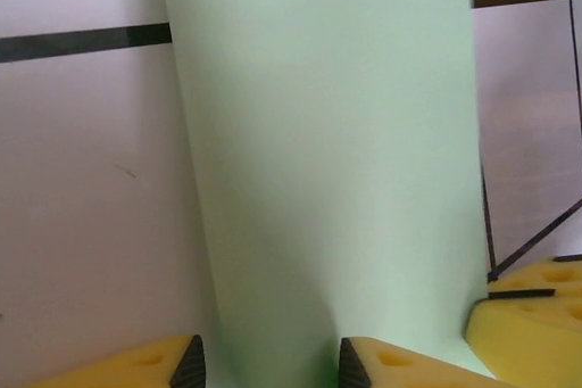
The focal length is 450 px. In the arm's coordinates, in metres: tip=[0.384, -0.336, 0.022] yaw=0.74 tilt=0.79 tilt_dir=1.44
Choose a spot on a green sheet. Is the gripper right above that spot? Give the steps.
Green sheet: pixel (326, 64)
Spot straight below the gripper: (259, 351)
Error right in the picture ≈ 0.016 m
Error up in the picture ≈ 0.064 m
Picture right, in the arm's axes = (cos(yaw), sin(yaw)) = (cos(0.74), sin(0.74)) = (0.738, 0.674)
Picture up, in the arm's axes = (-sin(yaw), cos(yaw)) = (-0.674, 0.738)
Move = error right · picture right + error up · picture up = 0.016 · (0.738, 0.674) + 0.064 · (-0.674, 0.738) = (-0.031, 0.058) m
Goal = tip + move = (0.384, -0.336) + (-0.031, 0.058) = (0.353, -0.278) m
Length of the move = √((-0.031)² + 0.058²) = 0.066 m
Lined up (within 0.02 m)? 0.066 ≥ 0.02, so no
